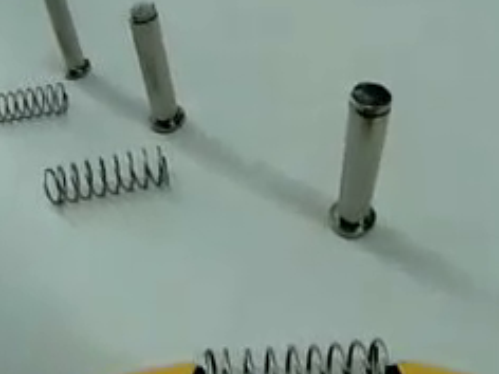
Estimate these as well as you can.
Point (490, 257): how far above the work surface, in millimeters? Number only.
0

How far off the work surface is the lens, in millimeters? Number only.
132

